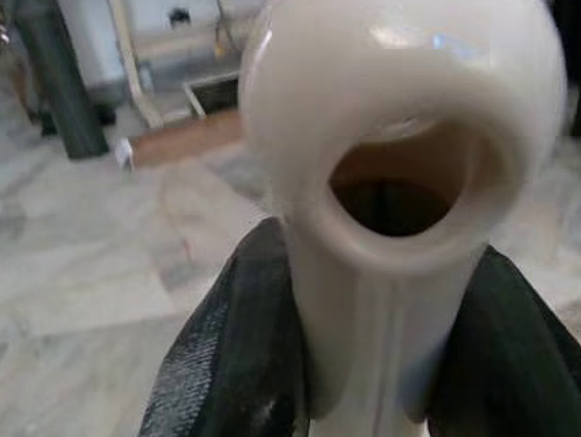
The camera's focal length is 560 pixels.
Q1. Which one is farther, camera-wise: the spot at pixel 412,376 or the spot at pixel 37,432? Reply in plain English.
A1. Farther: the spot at pixel 37,432

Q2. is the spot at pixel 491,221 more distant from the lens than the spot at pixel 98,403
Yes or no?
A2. no

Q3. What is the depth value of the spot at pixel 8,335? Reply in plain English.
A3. It's 1171 millimetres away.

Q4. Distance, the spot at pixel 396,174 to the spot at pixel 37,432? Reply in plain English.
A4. The distance is about 1078 millimetres.

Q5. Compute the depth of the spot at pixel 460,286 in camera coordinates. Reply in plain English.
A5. Estimated at 63 millimetres.

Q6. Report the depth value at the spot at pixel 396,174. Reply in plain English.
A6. Maybe 63 millimetres.

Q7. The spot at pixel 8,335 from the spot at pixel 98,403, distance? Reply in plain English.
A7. It comes to 297 millimetres.

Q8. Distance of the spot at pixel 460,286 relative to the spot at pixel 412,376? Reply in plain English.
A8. It's about 15 millimetres.

